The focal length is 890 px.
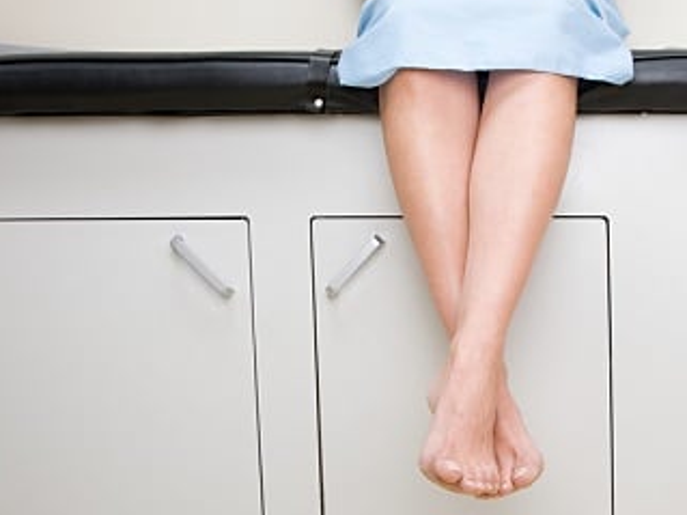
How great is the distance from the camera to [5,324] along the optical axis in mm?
1031

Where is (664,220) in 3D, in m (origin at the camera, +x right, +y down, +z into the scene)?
(0.35, -0.04, 0.93)

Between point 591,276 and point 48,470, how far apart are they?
645mm

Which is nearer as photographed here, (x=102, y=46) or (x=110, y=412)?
(x=110, y=412)

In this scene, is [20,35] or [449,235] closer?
[449,235]

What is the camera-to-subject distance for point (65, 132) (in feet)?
3.32

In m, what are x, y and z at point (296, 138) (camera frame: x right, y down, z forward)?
(-0.05, -0.13, 0.98)

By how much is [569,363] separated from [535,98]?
0.29m

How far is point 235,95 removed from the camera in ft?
3.11

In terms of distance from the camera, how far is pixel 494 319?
2.81 feet

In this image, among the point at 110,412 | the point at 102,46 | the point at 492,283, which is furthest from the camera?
the point at 102,46

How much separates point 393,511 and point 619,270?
37 cm

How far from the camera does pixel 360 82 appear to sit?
92cm

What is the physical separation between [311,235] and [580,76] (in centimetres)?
33

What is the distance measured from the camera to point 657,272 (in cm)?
93

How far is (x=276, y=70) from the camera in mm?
945

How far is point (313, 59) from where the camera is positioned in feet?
3.10

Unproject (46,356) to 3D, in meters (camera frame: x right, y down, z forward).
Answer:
(-0.33, 0.11, 1.03)

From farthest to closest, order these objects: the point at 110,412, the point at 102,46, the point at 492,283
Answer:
the point at 102,46 → the point at 110,412 → the point at 492,283

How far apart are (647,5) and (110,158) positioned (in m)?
0.88

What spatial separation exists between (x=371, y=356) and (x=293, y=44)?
2.25 feet

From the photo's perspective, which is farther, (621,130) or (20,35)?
(20,35)

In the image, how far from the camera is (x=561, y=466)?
952mm
